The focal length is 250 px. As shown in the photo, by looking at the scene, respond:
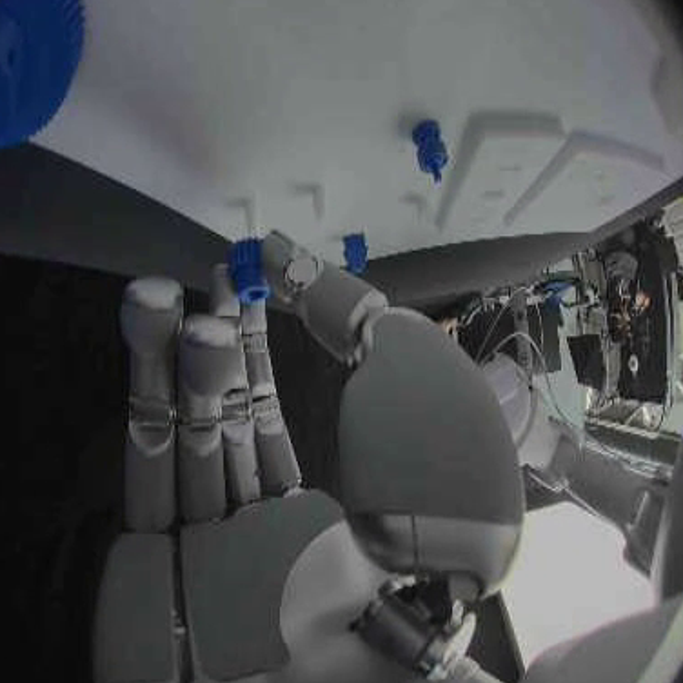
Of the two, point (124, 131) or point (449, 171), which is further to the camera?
point (449, 171)

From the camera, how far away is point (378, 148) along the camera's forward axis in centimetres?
10.8

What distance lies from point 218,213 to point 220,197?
16 mm

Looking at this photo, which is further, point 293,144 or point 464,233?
point 464,233

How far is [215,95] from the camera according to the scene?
0.204 ft

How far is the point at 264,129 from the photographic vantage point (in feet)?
0.277

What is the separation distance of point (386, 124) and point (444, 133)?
0.031 meters

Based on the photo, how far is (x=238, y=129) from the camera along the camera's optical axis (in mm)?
80

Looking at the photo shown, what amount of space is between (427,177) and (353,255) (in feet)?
0.260

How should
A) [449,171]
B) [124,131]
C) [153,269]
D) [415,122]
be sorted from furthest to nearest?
[153,269] → [449,171] → [415,122] → [124,131]

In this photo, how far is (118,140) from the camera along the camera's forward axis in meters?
0.058

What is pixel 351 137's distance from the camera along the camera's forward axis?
3.89 inches

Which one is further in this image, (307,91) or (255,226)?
(255,226)

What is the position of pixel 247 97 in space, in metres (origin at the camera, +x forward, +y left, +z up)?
(0.067, 0.031, 0.071)

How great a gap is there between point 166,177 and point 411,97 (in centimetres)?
11.4

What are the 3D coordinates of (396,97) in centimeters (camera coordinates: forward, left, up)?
(8.0, -2.5, 7.8)

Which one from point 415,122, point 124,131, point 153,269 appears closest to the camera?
point 124,131

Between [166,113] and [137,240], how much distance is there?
118mm

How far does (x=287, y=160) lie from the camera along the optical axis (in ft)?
0.347

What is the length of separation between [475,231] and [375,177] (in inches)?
5.40

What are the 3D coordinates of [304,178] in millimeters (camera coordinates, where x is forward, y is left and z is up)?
(122, 18, 71)

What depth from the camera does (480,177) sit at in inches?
4.81

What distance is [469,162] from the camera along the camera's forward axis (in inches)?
4.34
